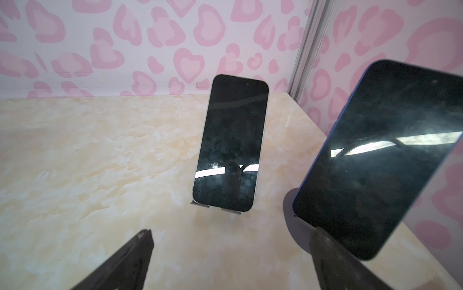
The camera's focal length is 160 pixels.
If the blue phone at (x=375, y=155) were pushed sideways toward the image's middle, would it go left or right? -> left
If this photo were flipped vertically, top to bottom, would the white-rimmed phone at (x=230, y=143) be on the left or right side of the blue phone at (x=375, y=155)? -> left
